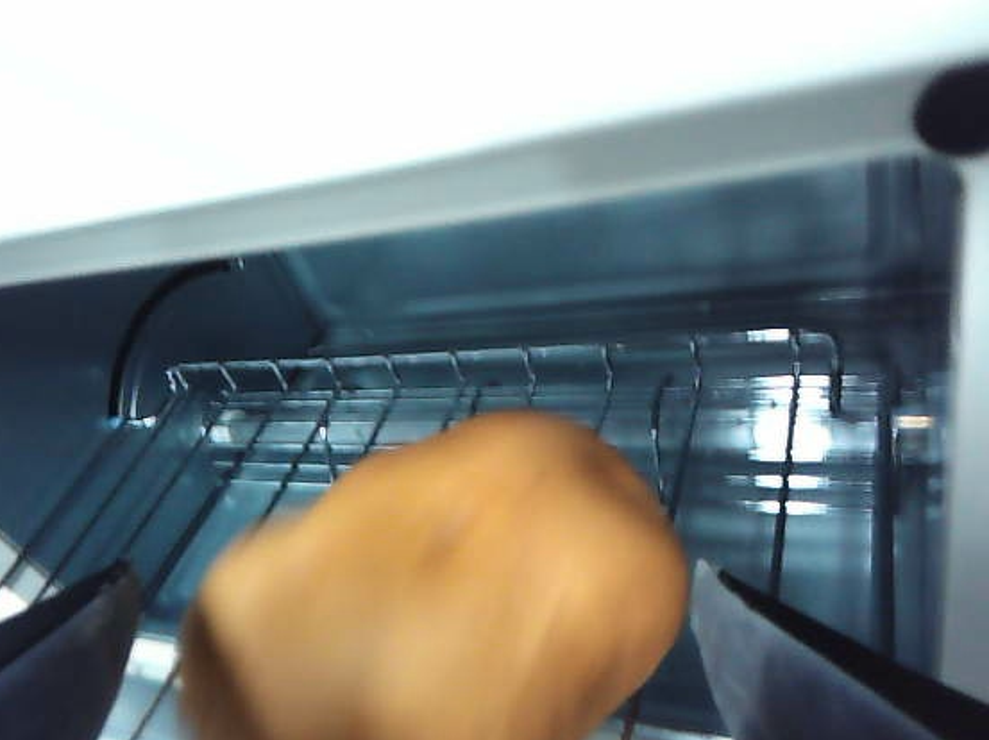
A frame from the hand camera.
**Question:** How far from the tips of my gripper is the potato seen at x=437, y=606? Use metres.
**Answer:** Around 0.023 metres to the potato seen at x=437, y=606.

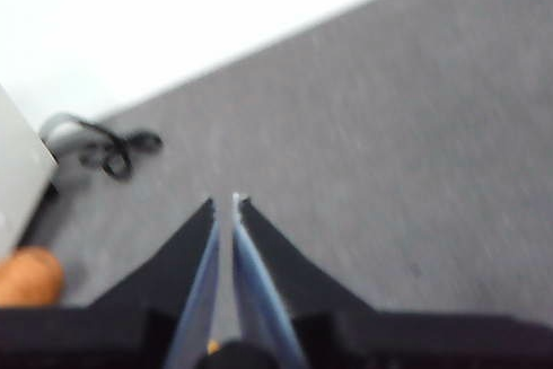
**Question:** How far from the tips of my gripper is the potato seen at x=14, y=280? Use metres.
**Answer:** Around 0.376 metres to the potato seen at x=14, y=280.

